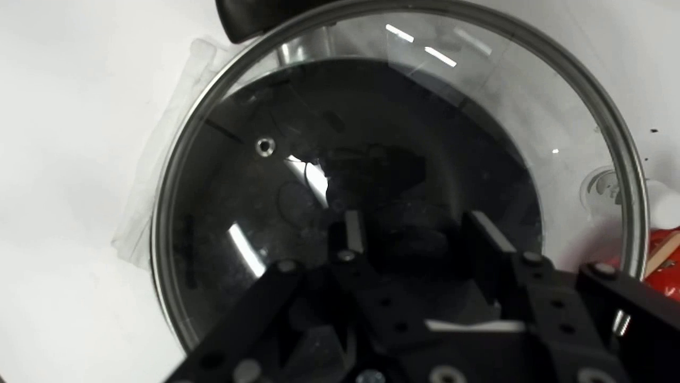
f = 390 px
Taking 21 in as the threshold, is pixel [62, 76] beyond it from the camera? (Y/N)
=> N
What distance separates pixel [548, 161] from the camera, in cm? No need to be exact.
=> 33 cm
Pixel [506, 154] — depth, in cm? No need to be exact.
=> 19 cm
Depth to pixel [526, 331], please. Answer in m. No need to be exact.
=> 0.10 m
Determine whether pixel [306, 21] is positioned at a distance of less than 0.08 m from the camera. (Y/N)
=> N
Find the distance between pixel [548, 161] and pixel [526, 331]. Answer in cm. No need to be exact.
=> 28 cm
